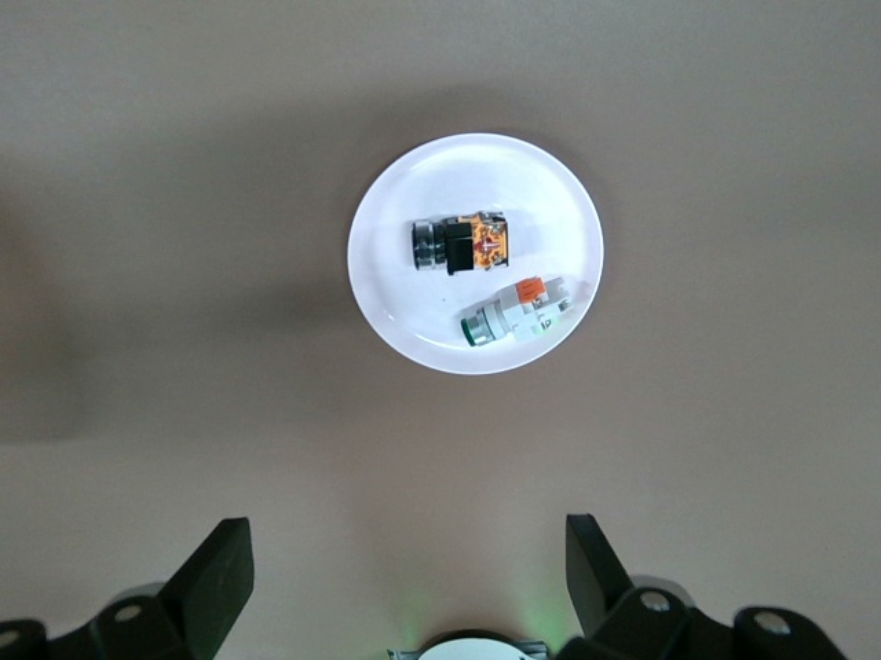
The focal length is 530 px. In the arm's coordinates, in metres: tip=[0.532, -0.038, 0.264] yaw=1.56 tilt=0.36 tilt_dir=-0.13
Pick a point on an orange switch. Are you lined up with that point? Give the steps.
Orange switch: pixel (461, 244)
Going straight down, the gripper lands at: (439, 264)
Offset right in the picture ≈ 0.016 m
Offset up in the picture ≈ 0.015 m
Picture right, in the arm's axes = (cos(yaw), sin(yaw)) = (cos(1.56), sin(1.56)) = (0.011, 1.000)
Picture up, in the arm's axes = (-sin(yaw), cos(yaw)) = (-1.000, 0.011)
Move = offset right × picture right + offset up × picture up = 0.016 × (0.011, 1.000) + 0.015 × (-1.000, 0.011) = (-0.015, 0.016) m
New position = tip + move = (0.532, -0.038) + (-0.015, 0.016) = (0.517, -0.022) m
Distance to move = √((-0.015)² + 0.016²) = 0.022 m
Lined up (within 0.02 m)? 0.022 ≥ 0.02, so no
